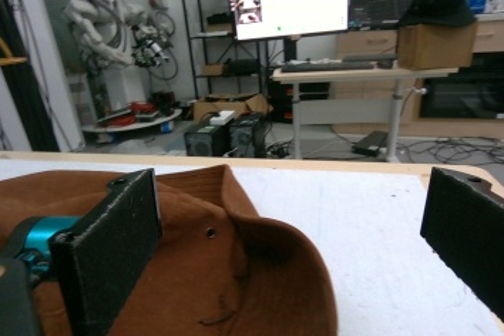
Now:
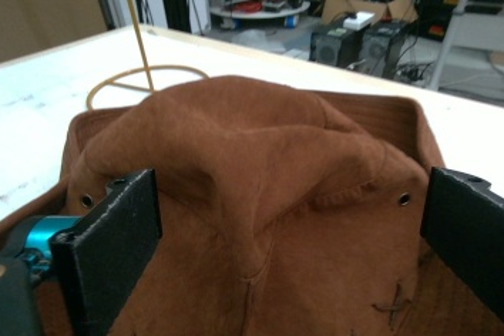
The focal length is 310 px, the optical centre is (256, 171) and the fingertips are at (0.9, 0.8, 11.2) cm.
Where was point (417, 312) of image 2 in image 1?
[243, 319]
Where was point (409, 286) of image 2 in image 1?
[231, 299]
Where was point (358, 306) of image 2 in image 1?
[186, 326]
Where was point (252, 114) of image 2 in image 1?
[74, 195]
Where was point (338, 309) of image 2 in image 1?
[167, 333]
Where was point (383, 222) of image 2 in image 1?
[198, 254]
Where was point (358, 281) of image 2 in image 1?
[183, 305]
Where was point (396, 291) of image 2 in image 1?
[220, 305]
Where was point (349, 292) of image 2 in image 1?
[176, 316]
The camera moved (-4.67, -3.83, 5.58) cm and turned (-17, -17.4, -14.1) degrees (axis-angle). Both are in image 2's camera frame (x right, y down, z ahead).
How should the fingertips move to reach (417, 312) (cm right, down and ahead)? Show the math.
Same point in image 1: (243, 319)
Lens distortion: small
Without the rotation = (243, 319) rotated by (17, 17.4, 14.1) degrees = (313, 224)
Disparity in x = 313 - 417 = -104 px
Pixels from centre = 313 - 256 = 57 px
Depth = (focal length * move right - pixels from centre * move ahead) / disparity = (310 * (-4.67) - 57 * 5.58) / (-104) = (-1447.7 - 318.06) / (-104) = -1765.76 / (-104) = 17.0 cm
Right of the camera = (x - centre x) * depth / focal length = (417 - 256) * 17.0 / 310 = 8.8 cm
Down from the camera = (y - centre y) * depth / focal length = (312 - 171) * 17.0 / 310 = 7.7 cm
From the fingertips = (right, down, depth) - fingertips = (8.8, 7.7, 17.0) - (0.9, 0.8, 11.2) = (7.9, 6.9, 5.8) cm
Would the fingertips close on that exact spot? no
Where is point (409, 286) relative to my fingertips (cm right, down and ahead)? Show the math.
Same point in image 1: (231, 299)
Lens distortion: small
Without the rotation = (231, 299) rotated by (17, 17.4, 14.1) degrees = (306, 204)
Disparity in x = 306 - 409 = -103 px
Pixels from centre = 306 - 256 = 50 px
Depth = (focal length * move right - pixels from centre * move ahead) / disparity = (310 * (-4.67) - 50 * 5.58) / (-103) = (-1447.7 - 279) / (-103) = -1726.7 / (-103) = 16.8 cm
Right of the camera = (x - centre x) * depth / focal length = (409 - 256) * 16.8 / 310 = 8.3 cm
Down from the camera = (y - centre y) * depth / focal length = (286 - 171) * 16.8 / 310 = 6.2 cm
From the fingertips = (right, down, depth) - fingertips = (8.3, 6.2, 16.8) - (0.9, 0.8, 11.2) = (7.4, 5.4, 5.6) cm
Would the fingertips close on that exact spot? no
